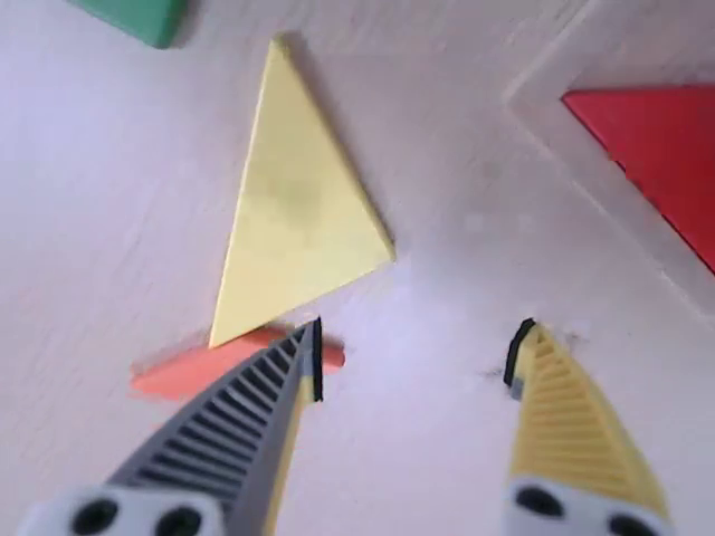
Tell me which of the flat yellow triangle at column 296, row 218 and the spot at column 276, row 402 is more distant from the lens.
It would be the flat yellow triangle at column 296, row 218.
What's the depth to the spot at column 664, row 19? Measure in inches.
Approximately 4.7 inches.
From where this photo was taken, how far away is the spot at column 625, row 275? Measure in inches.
That's 6.0 inches.
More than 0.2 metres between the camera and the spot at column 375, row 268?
No.
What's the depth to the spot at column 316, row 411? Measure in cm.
Close to 17.8 centimetres.
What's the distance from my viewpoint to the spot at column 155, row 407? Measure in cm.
It's about 17.6 centimetres away.
